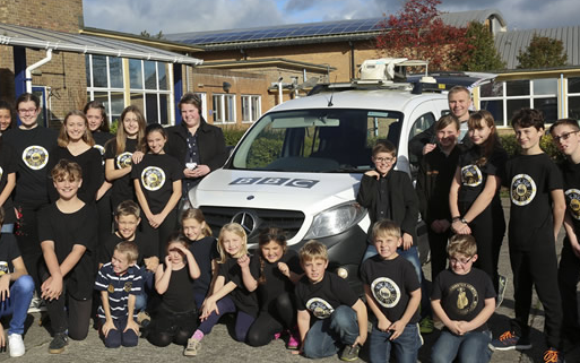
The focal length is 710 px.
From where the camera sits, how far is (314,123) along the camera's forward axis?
23.2 ft

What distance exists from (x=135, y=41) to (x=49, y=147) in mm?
18730

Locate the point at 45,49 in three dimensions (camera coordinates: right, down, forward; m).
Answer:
(-4.99, -2.70, 14.43)

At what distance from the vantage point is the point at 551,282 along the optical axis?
191 inches

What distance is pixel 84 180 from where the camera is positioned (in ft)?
19.4

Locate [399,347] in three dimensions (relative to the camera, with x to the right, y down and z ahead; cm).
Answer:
(74, 112, 484)

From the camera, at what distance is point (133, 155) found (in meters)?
6.06

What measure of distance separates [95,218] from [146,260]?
22.8 inches

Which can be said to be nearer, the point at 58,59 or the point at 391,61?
the point at 391,61

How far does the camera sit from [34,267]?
19.6ft

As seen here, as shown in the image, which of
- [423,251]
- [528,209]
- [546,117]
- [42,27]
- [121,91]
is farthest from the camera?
[546,117]

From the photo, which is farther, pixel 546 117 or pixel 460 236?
pixel 546 117

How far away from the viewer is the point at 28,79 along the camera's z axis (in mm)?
15477

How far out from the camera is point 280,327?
542 centimetres

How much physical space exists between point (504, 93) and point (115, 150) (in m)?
28.5

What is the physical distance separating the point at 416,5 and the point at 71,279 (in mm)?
32310

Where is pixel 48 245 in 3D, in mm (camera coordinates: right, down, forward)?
(-1818, 485, 5324)

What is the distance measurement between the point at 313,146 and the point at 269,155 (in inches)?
18.1

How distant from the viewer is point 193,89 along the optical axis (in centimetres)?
3014

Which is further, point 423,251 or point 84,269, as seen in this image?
point 423,251

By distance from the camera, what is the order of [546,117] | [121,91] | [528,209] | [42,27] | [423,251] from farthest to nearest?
[546,117] → [121,91] → [42,27] → [423,251] → [528,209]

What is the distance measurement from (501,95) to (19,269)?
29.7m

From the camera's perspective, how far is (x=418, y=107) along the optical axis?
23.1 feet
